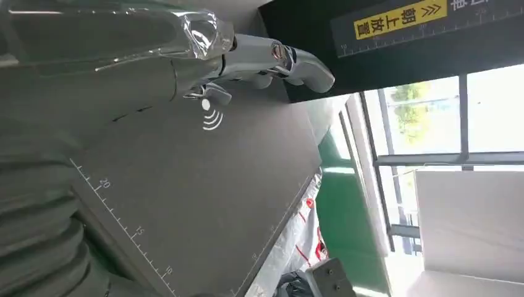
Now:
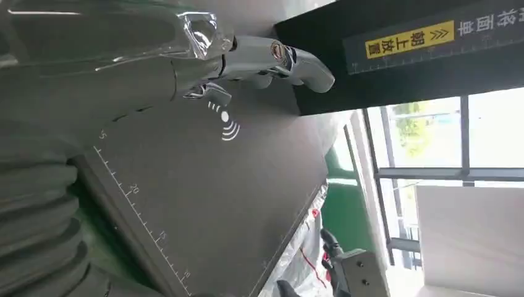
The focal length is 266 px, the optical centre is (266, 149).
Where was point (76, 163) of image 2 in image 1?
hidden
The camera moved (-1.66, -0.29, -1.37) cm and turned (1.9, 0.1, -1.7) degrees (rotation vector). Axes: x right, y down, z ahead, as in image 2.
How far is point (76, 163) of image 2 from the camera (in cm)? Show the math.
Match in image 1: hidden, so can't triangulate
Depth ≈ 17.4 cm
